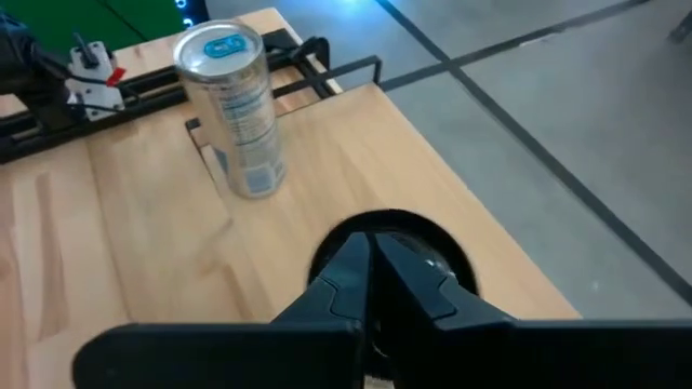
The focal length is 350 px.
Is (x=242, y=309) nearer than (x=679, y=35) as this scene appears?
Yes

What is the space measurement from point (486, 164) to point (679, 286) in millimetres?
818

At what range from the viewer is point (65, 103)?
487 millimetres

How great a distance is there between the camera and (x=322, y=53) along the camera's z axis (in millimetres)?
627

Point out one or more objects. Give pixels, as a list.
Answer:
- dark-topped can (416, 243)

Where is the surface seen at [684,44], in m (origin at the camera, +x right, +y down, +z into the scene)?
(2.041, -0.874, 2.080)

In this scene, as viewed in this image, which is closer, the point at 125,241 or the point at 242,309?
the point at 242,309

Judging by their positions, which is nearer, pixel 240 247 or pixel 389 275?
pixel 389 275

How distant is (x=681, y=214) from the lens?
4.769 ft

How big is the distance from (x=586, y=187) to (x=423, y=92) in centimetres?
88.1

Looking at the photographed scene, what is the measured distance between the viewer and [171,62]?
2.070ft

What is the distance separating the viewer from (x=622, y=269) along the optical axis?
131.3 centimetres

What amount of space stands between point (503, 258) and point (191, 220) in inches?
14.63

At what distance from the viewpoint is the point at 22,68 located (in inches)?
16.22

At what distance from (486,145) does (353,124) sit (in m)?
1.456

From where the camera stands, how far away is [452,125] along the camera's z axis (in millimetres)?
1712

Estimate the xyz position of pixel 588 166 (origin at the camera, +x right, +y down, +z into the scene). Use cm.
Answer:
(112.0, -11.1, 158.6)

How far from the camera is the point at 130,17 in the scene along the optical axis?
1375 millimetres
